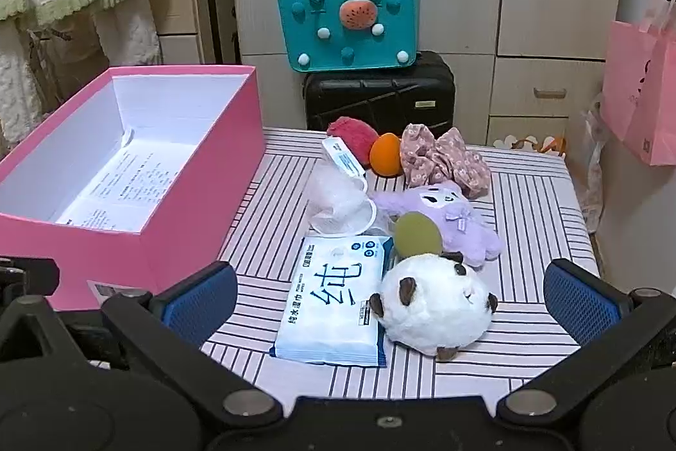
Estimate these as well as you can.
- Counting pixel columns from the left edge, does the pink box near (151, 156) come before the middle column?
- yes
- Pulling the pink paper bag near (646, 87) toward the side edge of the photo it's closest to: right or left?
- right
